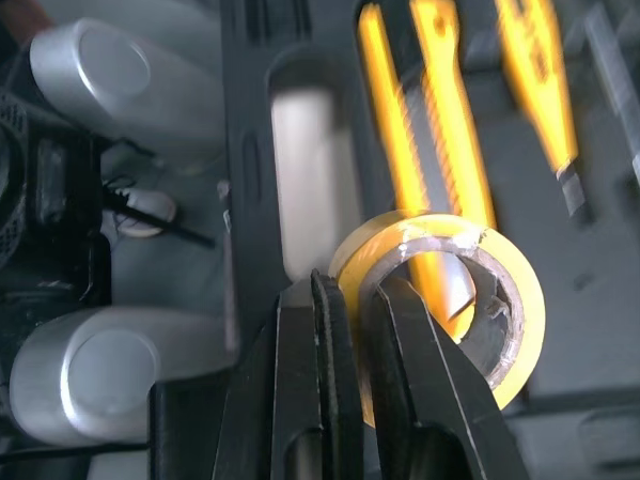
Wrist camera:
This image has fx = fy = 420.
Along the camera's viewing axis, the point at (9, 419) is 26.0 centimetres out.
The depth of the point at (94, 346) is 26.1 centimetres.
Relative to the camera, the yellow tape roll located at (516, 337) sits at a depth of 8.6 centimetres.
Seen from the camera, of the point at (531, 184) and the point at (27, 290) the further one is the point at (27, 290).
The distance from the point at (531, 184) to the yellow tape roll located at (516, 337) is 6.8 centimetres.
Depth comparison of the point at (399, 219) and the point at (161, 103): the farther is the point at (161, 103).
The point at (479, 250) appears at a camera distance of 8.3 centimetres.
